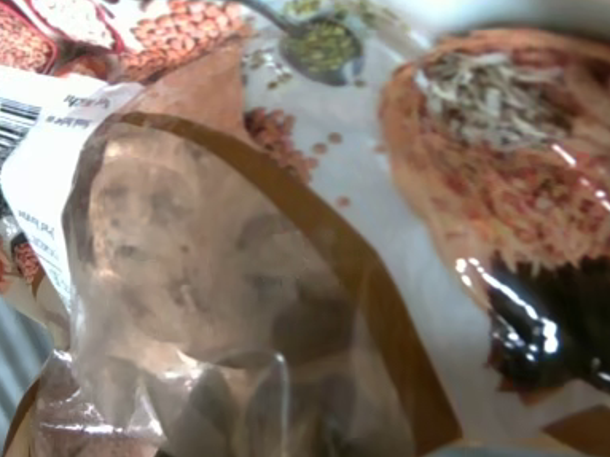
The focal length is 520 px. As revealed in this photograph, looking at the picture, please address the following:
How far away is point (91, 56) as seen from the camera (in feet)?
0.417

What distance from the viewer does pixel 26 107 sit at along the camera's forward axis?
0.126 m

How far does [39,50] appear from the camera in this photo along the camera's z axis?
0.124m

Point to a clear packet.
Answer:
(211, 279)

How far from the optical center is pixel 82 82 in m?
0.128

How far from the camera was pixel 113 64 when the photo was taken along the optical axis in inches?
5.09

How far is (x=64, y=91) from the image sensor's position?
0.419ft
